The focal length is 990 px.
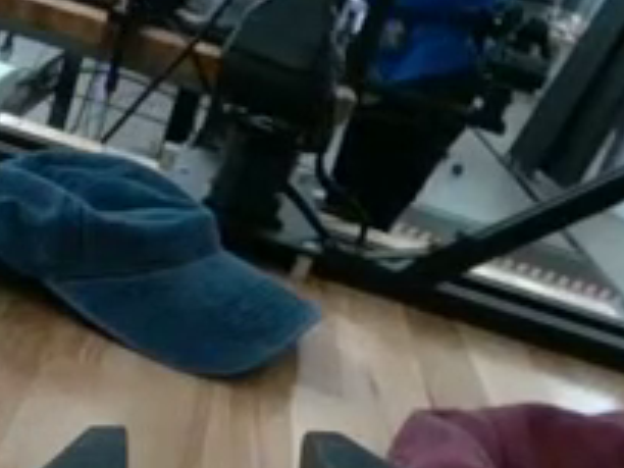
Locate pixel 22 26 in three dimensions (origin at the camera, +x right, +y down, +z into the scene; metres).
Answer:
(-0.529, -0.380, 1.784)

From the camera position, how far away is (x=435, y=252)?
79.6 centimetres

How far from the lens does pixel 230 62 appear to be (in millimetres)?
709

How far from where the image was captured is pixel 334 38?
743 millimetres

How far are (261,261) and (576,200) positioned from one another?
0.233 m

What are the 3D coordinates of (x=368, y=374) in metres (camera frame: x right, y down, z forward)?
(0.033, 0.089, 0.631)

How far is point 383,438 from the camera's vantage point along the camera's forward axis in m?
0.551

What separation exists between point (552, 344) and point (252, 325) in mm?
324

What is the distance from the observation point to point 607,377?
0.793m

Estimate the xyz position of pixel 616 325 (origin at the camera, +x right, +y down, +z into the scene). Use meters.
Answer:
(0.244, 0.078, 0.867)

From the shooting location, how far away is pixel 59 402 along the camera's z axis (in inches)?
18.02

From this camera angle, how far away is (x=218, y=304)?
0.574 meters

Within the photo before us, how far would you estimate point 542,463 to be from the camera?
473mm

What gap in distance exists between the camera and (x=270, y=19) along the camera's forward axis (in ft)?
2.321

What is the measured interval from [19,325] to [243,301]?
0.133m
